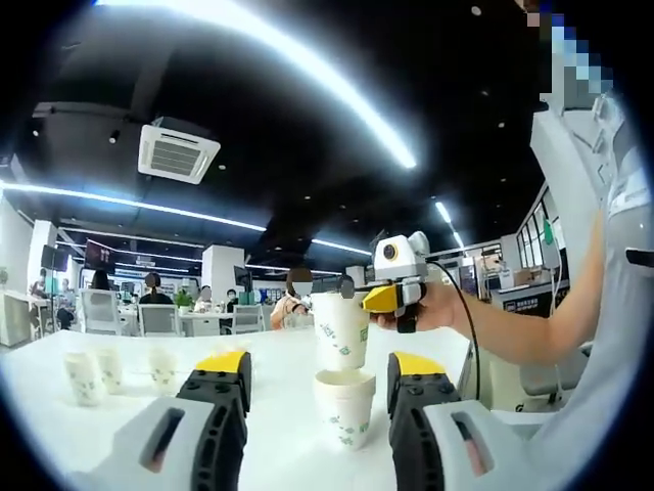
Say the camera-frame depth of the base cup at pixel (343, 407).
0.6 feet.
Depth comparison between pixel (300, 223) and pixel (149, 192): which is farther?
Pixel (300, 223).
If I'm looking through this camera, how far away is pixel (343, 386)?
0.6 feet.
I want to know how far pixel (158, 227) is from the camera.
13.0 feet.
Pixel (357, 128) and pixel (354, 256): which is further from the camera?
Pixel (354, 256).
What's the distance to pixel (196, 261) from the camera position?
20.0 feet.
